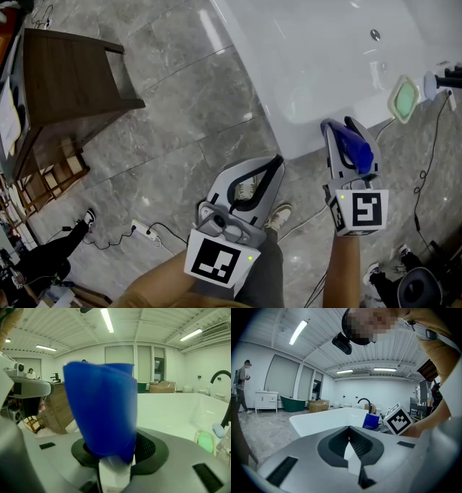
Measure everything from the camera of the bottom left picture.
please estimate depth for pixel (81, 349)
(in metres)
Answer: 3.083 m
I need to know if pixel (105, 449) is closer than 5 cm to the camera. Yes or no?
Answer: no
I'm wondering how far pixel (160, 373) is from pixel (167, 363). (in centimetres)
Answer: 68.3 cm
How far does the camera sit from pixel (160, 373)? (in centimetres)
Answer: 311.4 cm
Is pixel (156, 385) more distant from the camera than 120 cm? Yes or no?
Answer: yes
